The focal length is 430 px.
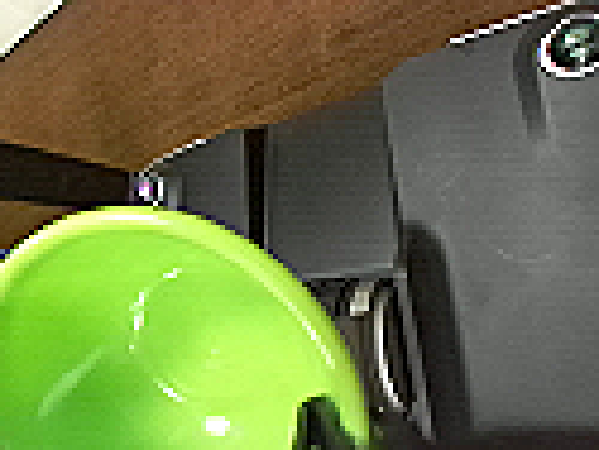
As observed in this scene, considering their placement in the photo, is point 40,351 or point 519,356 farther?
point 519,356

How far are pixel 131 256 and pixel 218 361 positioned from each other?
4.9 cm

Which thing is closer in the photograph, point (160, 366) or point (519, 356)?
point (160, 366)

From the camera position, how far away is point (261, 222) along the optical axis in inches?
22.45

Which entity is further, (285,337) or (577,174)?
(577,174)

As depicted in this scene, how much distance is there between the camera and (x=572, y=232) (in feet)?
1.254

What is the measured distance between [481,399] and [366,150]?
29.2 centimetres

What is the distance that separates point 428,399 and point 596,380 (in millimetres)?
127

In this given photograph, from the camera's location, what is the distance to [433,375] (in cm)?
39.2

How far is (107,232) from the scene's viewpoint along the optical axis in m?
0.125

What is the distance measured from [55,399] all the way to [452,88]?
437 millimetres

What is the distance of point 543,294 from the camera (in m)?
0.381

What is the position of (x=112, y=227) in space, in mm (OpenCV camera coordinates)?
(-54, 1, 122)

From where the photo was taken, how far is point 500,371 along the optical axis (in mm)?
379

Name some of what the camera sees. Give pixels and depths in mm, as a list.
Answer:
- bright green bowl (150, 337): 155 mm

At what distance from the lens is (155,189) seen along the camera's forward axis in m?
0.637

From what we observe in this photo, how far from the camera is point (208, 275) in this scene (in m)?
0.139

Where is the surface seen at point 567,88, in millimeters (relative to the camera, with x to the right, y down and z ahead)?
(236, -121, 399)
